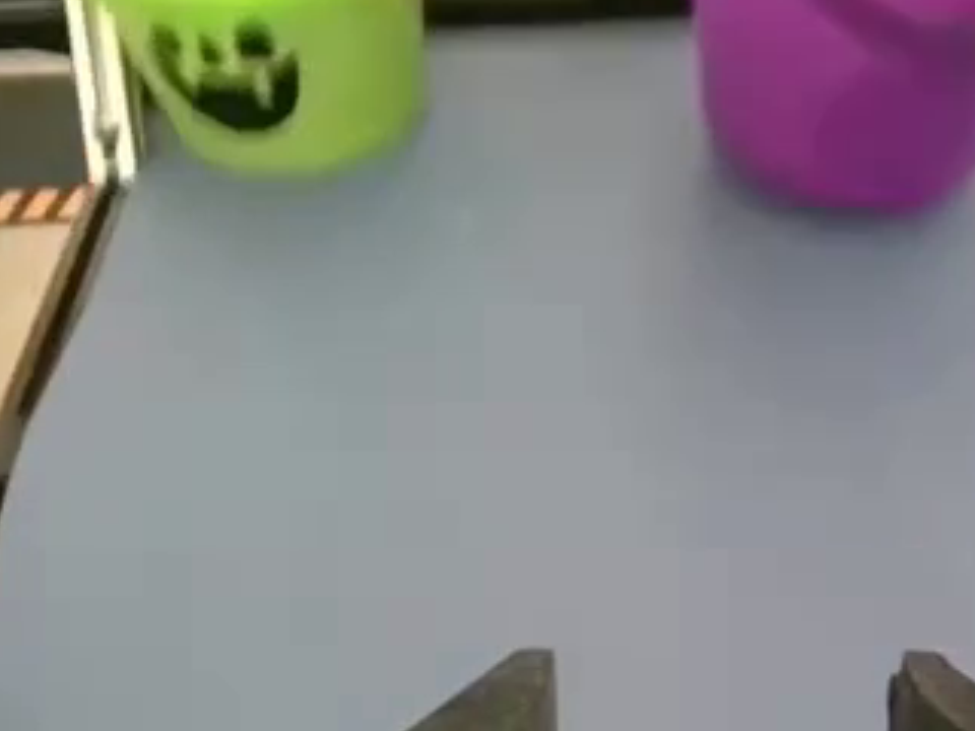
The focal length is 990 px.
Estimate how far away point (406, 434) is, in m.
0.320
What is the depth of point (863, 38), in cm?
30.9
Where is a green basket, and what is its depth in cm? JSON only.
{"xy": [269, 44], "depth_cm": 35.4}
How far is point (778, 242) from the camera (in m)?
0.378
